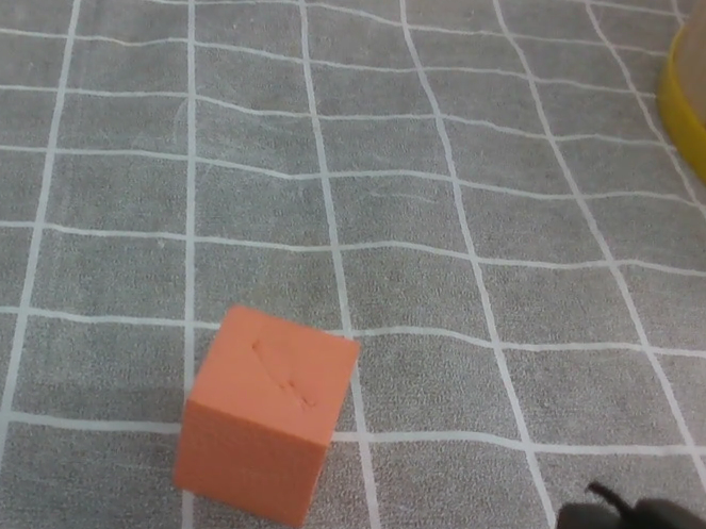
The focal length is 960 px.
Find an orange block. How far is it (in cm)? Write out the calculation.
Pixel: (274, 378)
Edges: (232, 505), (290, 323)
Apparent size = √((290 - 232)² + (505 - 323)²) = 191 px
Physical size ≈ 4.8 cm
Depth = focal length · physical size / apparent size = 960 · 4.8 / 191 = 24.1 cm
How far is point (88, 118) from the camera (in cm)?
34.9
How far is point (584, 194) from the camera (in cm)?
35.9
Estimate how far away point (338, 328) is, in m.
0.294
